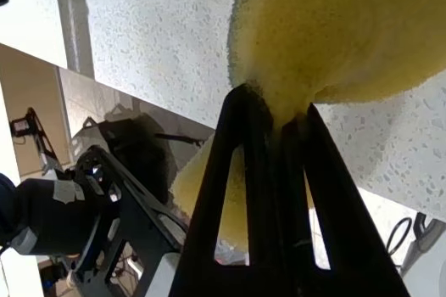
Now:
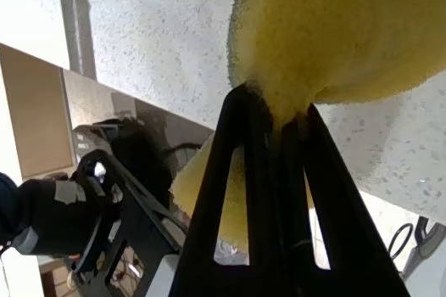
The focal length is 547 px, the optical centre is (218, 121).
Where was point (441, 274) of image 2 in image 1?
[440, 267]
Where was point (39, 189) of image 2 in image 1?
[37, 189]
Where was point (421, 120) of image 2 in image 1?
[423, 117]
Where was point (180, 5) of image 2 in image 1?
[177, 3]
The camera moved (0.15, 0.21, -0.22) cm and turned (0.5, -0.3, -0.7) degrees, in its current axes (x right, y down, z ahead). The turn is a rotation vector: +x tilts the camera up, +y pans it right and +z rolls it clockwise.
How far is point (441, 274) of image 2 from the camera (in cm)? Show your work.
In image 1: (440, 267)
Lens distortion: small
Corrected for the turn = (440, 267) rotated by (-0.5, 0.3, 0.7) degrees = (442, 275)
Parallax in x = 442 - 441 = 1 px, too small to triangulate
Depth by eye ≈ 103.5 cm
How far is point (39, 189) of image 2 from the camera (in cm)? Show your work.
In image 1: (37, 189)
Lens distortion: small
Corrected for the turn = (37, 189) rotated by (-0.5, 0.3, 0.7) degrees = (39, 192)
Parallax in y = 192 - 189 = 3 px, too small to triangulate
Depth by eye ≈ 60.1 cm
